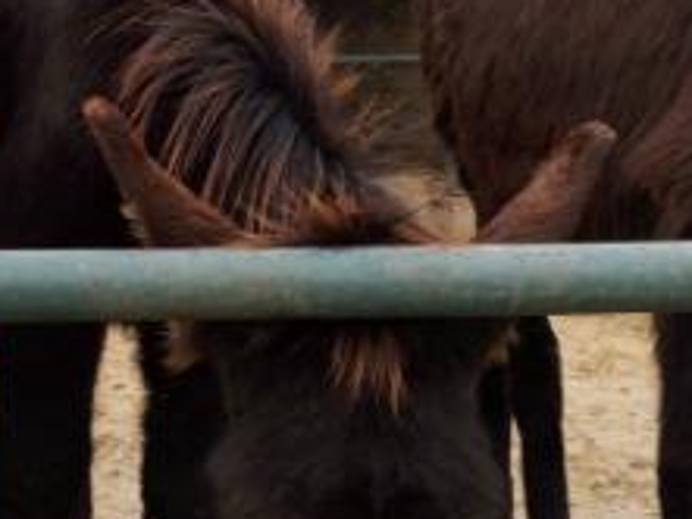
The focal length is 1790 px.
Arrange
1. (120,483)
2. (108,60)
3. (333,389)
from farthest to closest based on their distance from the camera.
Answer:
(120,483), (108,60), (333,389)

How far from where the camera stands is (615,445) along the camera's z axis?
813 centimetres

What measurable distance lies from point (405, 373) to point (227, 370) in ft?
1.32

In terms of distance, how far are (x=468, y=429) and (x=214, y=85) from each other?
909mm

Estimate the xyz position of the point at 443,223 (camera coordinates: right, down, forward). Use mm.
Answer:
(193, -72, 3588)

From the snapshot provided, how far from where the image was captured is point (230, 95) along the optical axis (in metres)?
3.59

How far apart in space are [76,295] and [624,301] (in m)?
0.77

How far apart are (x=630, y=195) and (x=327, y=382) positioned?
1941 mm

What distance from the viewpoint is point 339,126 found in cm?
360

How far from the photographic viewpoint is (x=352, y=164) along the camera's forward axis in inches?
138

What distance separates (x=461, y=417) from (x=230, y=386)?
451 mm

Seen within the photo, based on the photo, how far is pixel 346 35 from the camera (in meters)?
12.8

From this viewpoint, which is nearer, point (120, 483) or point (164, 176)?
point (164, 176)

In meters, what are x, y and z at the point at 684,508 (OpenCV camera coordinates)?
(0.86, 0.63, 4.64)

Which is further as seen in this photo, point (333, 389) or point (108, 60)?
point (108, 60)

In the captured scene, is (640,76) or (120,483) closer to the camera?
(640,76)

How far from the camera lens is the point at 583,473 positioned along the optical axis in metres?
7.70

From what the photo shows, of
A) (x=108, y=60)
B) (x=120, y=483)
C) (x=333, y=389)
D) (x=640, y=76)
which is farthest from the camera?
(x=120, y=483)

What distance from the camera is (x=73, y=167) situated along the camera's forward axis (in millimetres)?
4136

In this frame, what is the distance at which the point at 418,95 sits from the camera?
11.8 meters

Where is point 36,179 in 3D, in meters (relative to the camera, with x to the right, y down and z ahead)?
(-0.73, -0.19, 4.21)

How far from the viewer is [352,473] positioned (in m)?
3.01

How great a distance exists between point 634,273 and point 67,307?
2.63 feet
